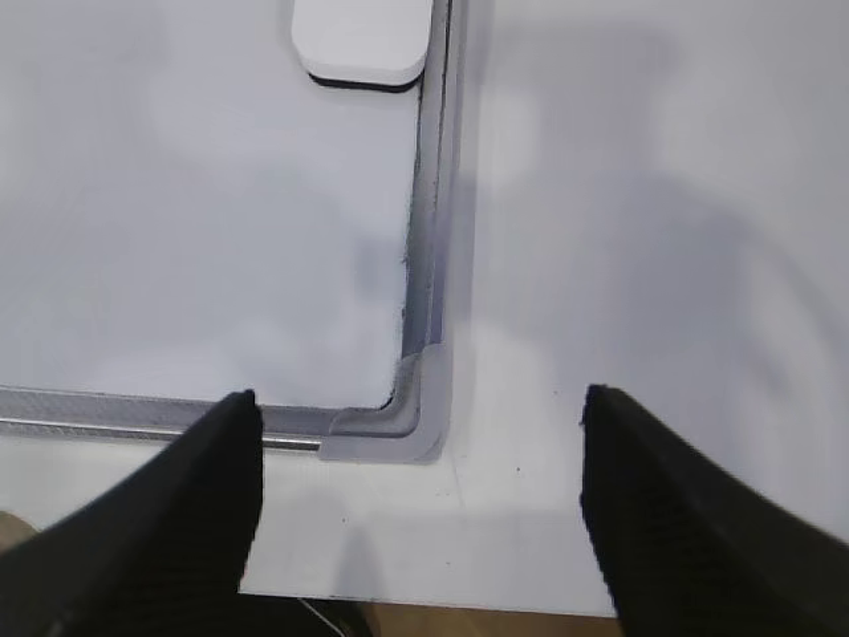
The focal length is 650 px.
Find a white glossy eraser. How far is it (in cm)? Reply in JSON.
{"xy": [349, 40], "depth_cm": 29.1}
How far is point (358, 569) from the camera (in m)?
0.25
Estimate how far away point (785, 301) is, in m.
0.29
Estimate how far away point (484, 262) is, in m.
0.29
